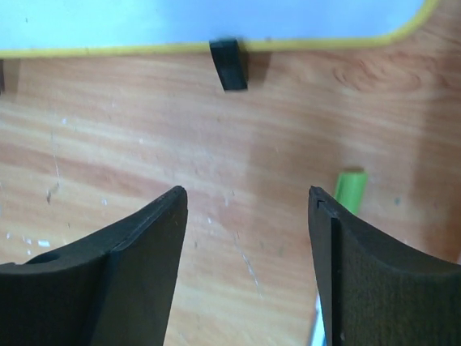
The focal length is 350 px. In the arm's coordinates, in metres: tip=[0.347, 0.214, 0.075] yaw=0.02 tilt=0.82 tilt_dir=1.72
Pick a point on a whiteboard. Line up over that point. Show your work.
Whiteboard: pixel (5, 3)
Going straight down, the gripper lands at: (264, 178)
Gap right in the picture ≈ -0.110 m
Gap up in the picture ≈ 0.085 m
Picture right, in the arm's axes = (cos(yaw), sin(yaw)) = (cos(0.02), sin(0.02)) = (1.000, 0.020)
Picture up, in the arm's axes = (-sin(yaw), cos(yaw)) = (-0.020, 1.000)
Move = gap right × picture right + gap up × picture up = -0.110 × (1.000, 0.020) + 0.085 × (-0.020, 1.000) = (-0.112, 0.083) m
Target = tip + move = (0.347, 0.214) + (-0.112, 0.083) = (0.235, 0.297) m
Distance to move = √((-0.112)² + 0.083²) = 0.139 m
Lined up already (within 0.02 m)? 0.139 ≥ 0.02, so no
